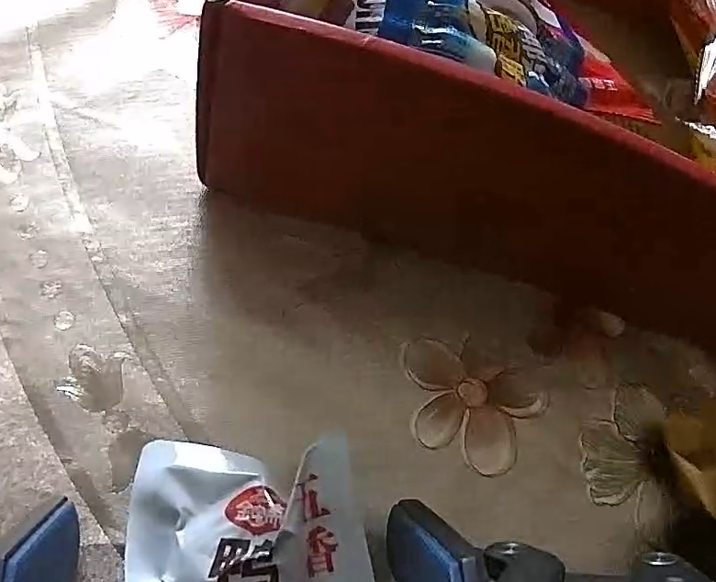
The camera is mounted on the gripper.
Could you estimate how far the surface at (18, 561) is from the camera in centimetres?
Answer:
9.5
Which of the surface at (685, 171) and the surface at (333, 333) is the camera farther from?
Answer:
surface at (333, 333)
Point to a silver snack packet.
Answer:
(229, 568)
